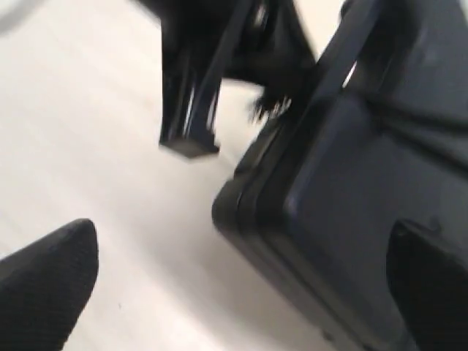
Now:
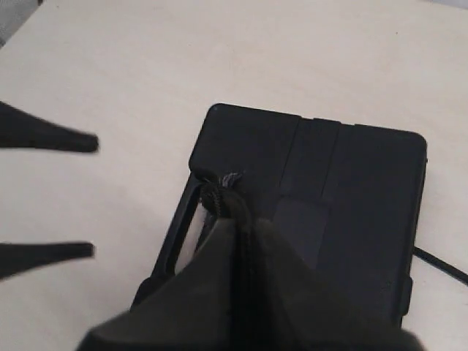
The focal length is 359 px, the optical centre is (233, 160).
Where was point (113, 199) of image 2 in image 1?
[141, 130]
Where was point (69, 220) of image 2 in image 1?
[80, 140]
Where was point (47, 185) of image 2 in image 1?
[51, 97]
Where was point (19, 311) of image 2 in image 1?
out of view
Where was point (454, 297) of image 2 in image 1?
out of view
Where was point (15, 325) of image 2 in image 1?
out of view
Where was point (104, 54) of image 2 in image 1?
out of view
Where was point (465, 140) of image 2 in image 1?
out of view
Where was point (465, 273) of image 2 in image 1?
out of view
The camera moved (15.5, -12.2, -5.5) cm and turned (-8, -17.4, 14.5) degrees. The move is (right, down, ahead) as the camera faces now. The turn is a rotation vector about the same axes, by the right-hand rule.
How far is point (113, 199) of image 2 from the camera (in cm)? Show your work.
Same point in image 1: (141, 130)
Lens distortion: small
Without the rotation = (141, 130) rotated by (8, 17.4, -14.5) degrees = (240, 91)
Disparity in x = 240 - 113 = 127 px
Pixels from centre = 240 - 233 = 7 px
Depth = (focal length × move right - pixels from centre × move ahead) / disparity = (359 × 15.5 - 7 × (-5.5)) / 127 = (5564.5 - (-38.5)) / 127 = 5603 / 127 = 44.1 cm
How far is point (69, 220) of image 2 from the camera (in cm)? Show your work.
Same point in image 1: (80, 140)
Lens distortion: small
Without the rotation = (80, 140) rotated by (8, 17.4, -14.5) degrees = (189, 116)
Disparity in x = 189 - 69 = 120 px
Pixels from centre = 189 - 233 = -44 px
Depth = (focal length × move right - pixels from centre × move ahead) / disparity = (359 × 15.5 - (-44) × (-5.5)) / 120 = (5564.5 - 242) / 120 = 5322.5 / 120 = 44.4 cm
